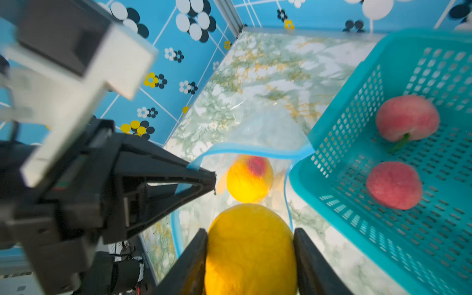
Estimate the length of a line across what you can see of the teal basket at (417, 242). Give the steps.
Physical size ≈ 27.3 cm
Edge pixels: (380, 40), (380, 267)
Apparent size = 267 - 40 = 227 px
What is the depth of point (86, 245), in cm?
9.7
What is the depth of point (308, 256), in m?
0.072
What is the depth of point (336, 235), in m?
0.269
